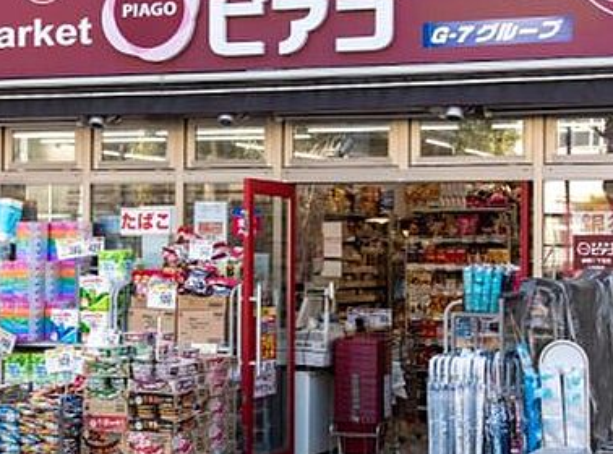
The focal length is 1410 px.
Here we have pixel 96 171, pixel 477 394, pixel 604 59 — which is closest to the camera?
pixel 477 394

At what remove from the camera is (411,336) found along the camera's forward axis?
1481cm

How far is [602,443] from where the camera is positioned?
31.5ft

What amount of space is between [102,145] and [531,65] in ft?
13.7

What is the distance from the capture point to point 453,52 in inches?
453

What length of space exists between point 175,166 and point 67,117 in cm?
107

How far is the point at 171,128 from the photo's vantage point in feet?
42.1

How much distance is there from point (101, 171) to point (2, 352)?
198 cm

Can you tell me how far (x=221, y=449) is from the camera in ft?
34.0

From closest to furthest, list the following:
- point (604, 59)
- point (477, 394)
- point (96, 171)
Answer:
1. point (477, 394)
2. point (604, 59)
3. point (96, 171)

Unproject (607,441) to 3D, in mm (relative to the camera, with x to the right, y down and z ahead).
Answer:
(2046, 1463, 9708)

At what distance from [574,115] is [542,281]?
9.17 feet

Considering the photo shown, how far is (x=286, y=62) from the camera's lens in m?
11.9

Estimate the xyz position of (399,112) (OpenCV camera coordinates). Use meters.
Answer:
(0.79, -0.98, 12.10)

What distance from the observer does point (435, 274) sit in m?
14.8

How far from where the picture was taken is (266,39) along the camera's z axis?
12.0 meters

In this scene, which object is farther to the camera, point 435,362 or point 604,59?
point 604,59

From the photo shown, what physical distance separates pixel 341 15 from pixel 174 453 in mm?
4169

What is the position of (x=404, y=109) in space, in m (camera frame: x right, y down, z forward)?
(0.82, -0.98, 11.80)

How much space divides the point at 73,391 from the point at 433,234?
568cm

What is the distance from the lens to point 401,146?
40.1 ft

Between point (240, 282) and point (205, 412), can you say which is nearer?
point (205, 412)
